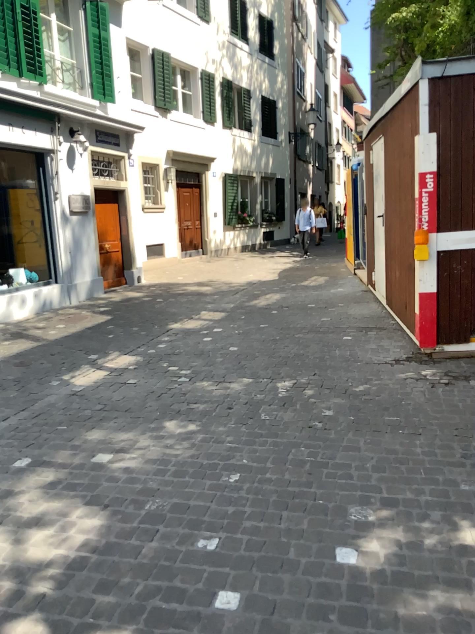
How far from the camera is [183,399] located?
4059 mm

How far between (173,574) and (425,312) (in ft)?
11.0

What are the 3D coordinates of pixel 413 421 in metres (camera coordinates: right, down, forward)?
(1.11, 0.67, 3.33)

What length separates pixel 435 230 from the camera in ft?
14.6

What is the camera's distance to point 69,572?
214cm

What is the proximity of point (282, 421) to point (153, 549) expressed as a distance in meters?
1.46

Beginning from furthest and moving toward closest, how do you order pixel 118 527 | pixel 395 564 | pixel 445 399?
pixel 445 399 → pixel 118 527 → pixel 395 564

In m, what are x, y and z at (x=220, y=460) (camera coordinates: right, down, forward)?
(-0.10, 0.83, 3.00)

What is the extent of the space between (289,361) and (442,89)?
2.61m

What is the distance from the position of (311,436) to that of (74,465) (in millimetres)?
1423

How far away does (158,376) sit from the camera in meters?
4.64

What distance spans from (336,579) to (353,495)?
60 centimetres

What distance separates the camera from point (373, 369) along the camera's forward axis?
4445 millimetres

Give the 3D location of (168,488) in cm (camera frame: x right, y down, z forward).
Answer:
(-36, 89, 273)

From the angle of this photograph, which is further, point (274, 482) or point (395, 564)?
point (274, 482)

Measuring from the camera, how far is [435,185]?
14.3 feet

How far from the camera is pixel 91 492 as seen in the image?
2.73 m

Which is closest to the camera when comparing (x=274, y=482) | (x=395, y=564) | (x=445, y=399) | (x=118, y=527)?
(x=395, y=564)

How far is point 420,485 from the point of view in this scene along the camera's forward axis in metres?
2.58

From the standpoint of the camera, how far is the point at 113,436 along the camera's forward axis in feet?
11.3

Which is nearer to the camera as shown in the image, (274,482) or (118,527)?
(118,527)

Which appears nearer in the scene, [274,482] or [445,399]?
[274,482]

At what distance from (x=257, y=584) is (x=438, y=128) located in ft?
12.3
